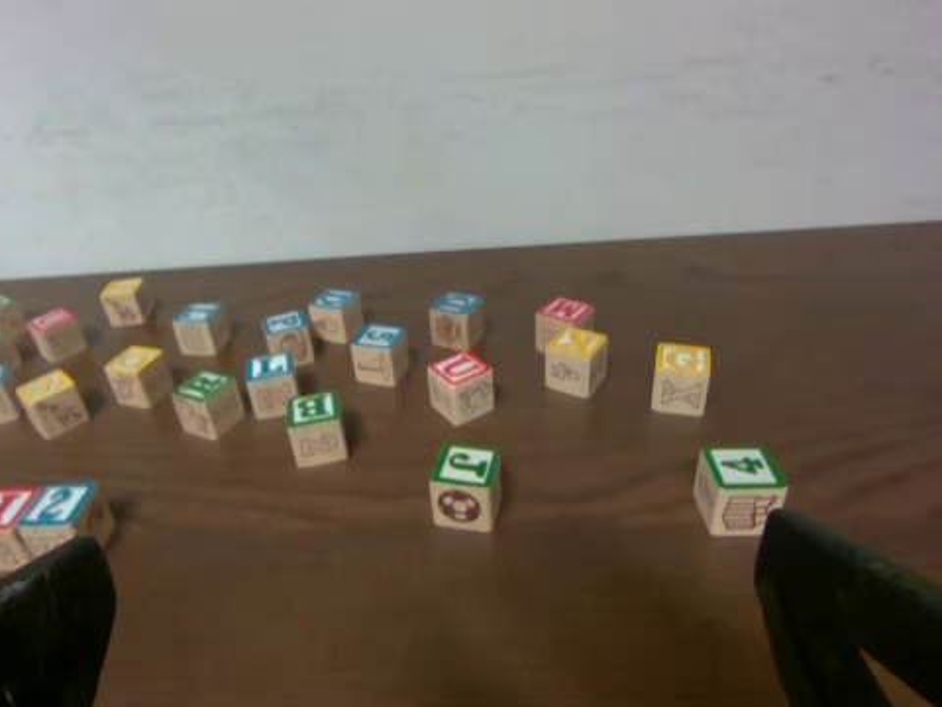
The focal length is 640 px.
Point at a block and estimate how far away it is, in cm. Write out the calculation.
Location: (740, 482)
Edge pixels: (693, 490), (785, 490)
Apparent span = 785 - 693 = 92 px
Real span: about 4.1 cm
Depth = focal length * real span / apparent span = 640 * 4.1 / 92 = 28.5 cm
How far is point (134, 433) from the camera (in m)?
0.416
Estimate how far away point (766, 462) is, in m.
0.297
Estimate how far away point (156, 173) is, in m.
0.605
